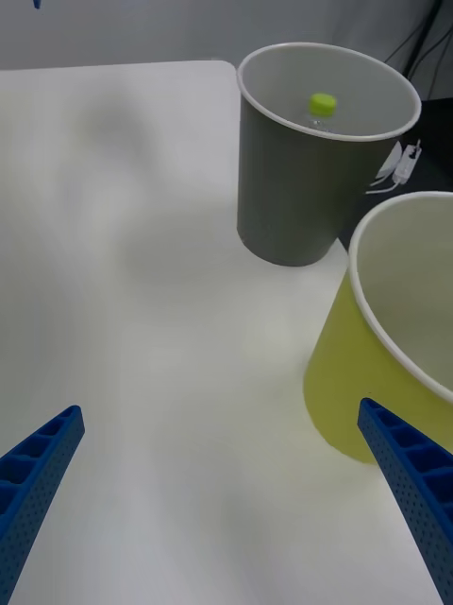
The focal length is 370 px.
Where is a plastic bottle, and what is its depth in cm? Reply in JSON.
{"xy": [321, 106], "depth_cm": 42.7}
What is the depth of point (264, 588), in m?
0.34
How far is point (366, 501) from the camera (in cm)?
39.3
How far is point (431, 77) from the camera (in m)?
2.26
